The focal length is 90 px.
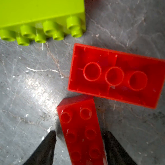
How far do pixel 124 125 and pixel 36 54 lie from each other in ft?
0.358

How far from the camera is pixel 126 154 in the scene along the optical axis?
6.4 centimetres

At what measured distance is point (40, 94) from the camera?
0.312 ft

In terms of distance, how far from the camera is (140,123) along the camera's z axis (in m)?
0.092

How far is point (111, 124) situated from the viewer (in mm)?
95

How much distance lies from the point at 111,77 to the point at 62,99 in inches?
2.10

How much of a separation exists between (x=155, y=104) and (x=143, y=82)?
0.016m

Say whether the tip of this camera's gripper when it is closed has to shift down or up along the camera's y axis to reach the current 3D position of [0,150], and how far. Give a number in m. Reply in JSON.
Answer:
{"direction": "down", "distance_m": 0.028}

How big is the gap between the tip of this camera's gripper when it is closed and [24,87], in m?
0.073

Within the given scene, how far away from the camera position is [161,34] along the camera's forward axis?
0.260 ft

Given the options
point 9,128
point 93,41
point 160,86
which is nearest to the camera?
point 160,86

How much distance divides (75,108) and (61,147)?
60mm

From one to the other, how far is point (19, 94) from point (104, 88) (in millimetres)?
87

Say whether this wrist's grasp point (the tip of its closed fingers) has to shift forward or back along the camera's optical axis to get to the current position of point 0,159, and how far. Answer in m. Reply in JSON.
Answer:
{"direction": "forward", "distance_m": 0.018}

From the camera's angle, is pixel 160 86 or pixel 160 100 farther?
pixel 160 100

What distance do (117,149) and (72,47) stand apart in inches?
3.36

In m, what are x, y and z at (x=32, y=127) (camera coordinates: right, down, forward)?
(-0.056, 0.047, 0.102)

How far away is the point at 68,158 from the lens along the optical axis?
10.5cm

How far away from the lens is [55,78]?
9.1cm

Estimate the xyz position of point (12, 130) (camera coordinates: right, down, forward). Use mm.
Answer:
(-81, 52, 104)

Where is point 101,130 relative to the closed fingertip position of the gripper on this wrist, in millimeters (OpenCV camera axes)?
(23, -4, 2)

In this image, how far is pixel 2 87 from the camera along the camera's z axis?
0.097m

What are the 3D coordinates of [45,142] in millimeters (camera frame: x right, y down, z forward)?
(-30, 45, 74)

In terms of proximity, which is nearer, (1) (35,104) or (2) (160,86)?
(2) (160,86)

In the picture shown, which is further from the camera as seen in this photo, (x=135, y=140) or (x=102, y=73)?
(x=135, y=140)

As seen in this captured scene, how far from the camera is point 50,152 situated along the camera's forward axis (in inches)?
2.99

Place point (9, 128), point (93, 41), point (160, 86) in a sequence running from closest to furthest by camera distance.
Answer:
point (160, 86), point (93, 41), point (9, 128)
